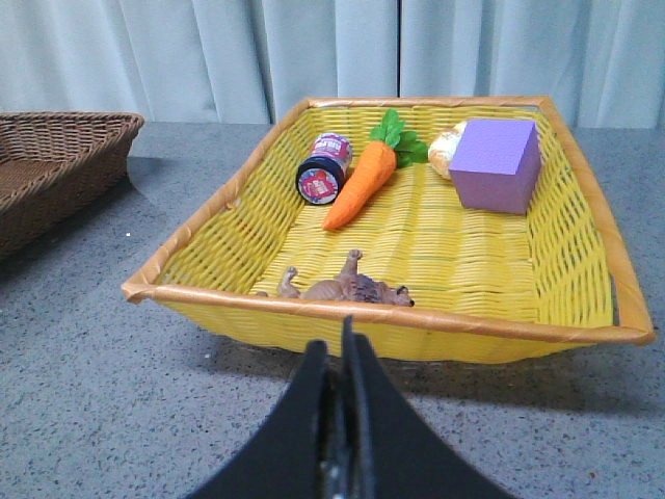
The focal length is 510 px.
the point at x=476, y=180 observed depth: 453 mm.
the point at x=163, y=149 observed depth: 719 mm.
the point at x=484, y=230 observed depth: 461 mm.
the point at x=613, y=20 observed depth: 618 mm.
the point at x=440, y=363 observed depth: 336 mm.
